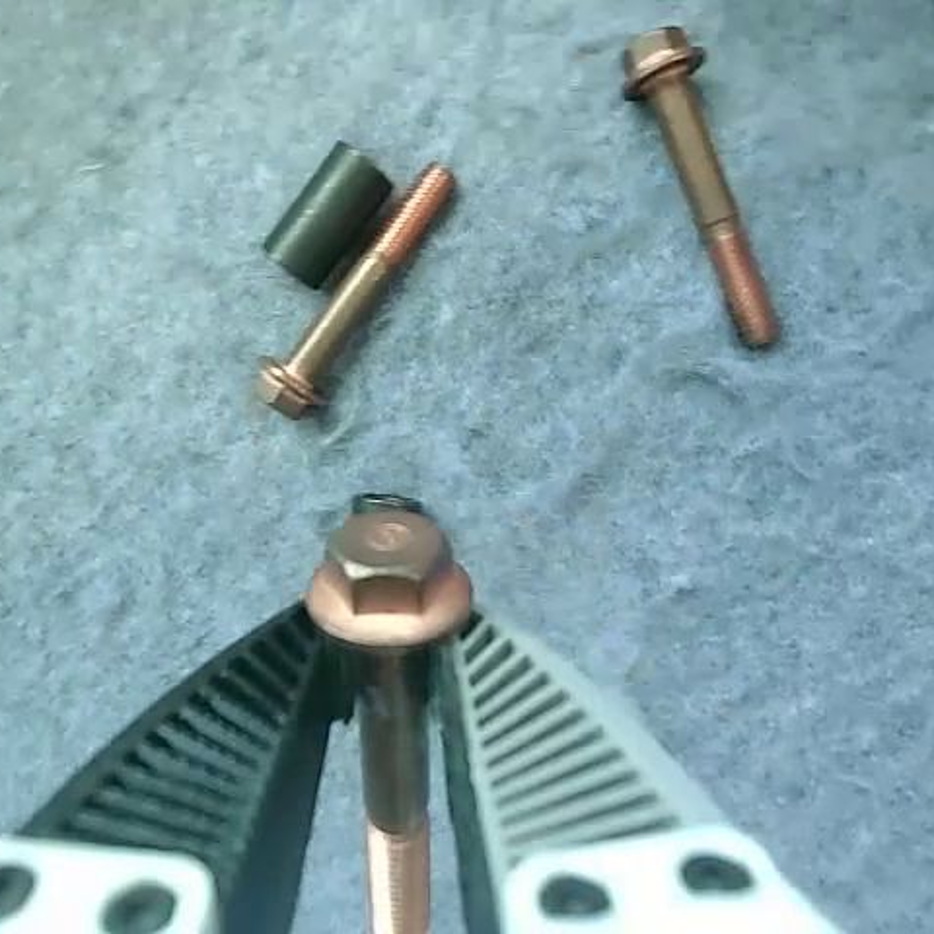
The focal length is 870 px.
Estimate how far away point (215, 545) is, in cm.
24.1
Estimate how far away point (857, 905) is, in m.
0.208
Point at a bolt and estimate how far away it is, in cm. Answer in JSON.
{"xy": [390, 645], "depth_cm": 11.5}
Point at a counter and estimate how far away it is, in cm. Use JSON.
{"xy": [20, 489], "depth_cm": 25.4}
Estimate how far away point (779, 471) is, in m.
0.211
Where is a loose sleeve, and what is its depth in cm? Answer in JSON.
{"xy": [331, 213], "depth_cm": 21.7}
